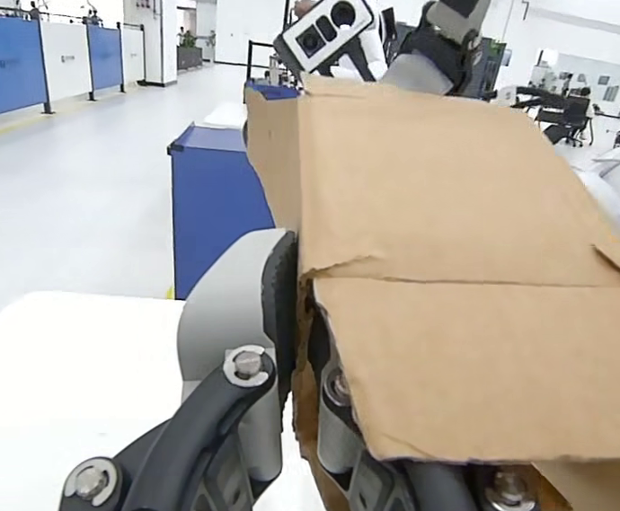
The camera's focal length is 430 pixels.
In camera coordinates, pixel (x=132, y=201) has a depth of 2.85 m.
The camera sees pixel (x=137, y=170) at a depth of 3.51 m.
Between pixel (x=224, y=168) and pixel (x=217, y=68), the one that comes first in depth is pixel (x=224, y=168).
The estimated depth of pixel (x=214, y=260) from the camera is 1.15 m.
Checking pixel (x=143, y=67) against pixel (x=278, y=483), the one with less depth is pixel (x=278, y=483).
